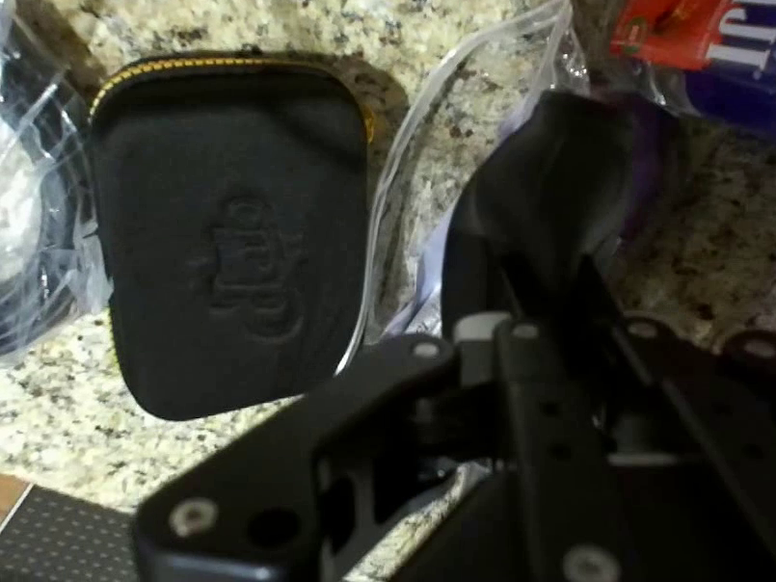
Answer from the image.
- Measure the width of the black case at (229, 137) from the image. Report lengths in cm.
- 9.2 centimeters
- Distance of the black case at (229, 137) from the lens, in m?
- 0.241 meters
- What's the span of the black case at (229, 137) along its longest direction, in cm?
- 13.3 centimeters
